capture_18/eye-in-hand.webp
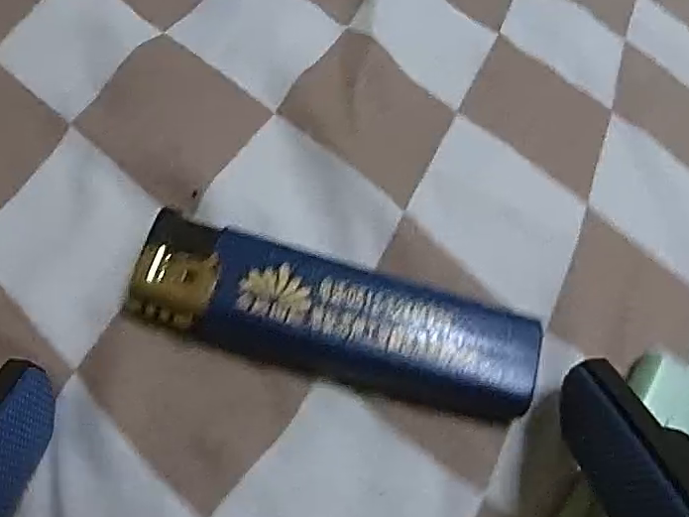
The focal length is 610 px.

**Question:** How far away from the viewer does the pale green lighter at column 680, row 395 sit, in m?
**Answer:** 0.105 m

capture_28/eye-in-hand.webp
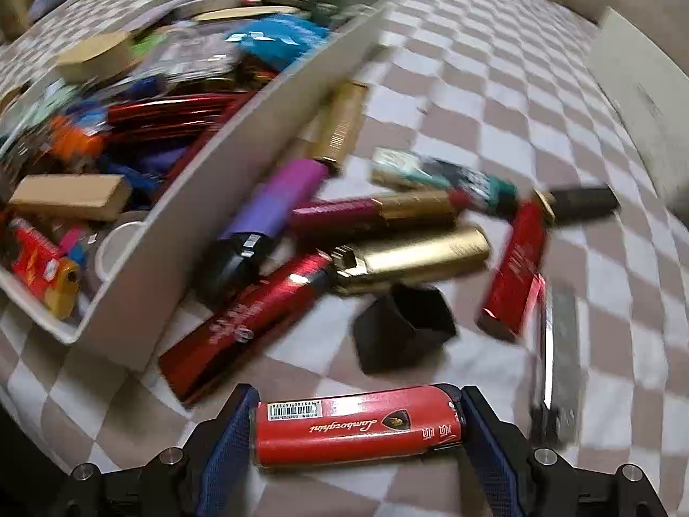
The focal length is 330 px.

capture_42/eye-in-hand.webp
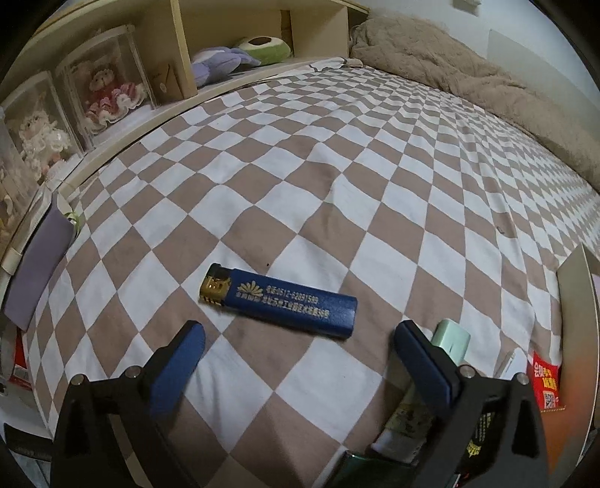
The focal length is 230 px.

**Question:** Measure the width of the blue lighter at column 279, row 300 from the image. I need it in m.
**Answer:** 0.022 m

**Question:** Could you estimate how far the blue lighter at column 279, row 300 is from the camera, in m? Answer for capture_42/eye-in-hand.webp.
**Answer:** 0.107 m

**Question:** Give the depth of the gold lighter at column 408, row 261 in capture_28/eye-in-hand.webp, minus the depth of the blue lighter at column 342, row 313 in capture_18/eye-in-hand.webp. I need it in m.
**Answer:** 0.026 m

